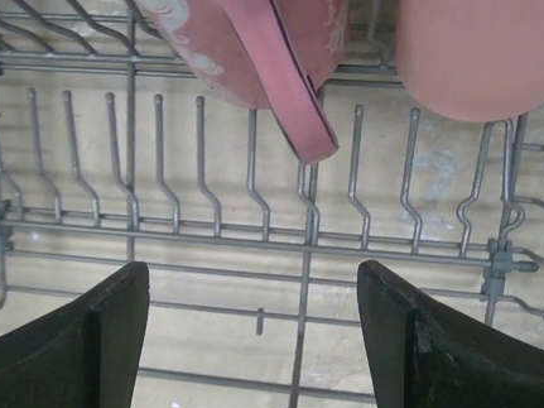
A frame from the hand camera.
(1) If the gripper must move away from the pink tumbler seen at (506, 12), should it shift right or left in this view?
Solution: left
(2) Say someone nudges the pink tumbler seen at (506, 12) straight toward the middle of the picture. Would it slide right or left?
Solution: left
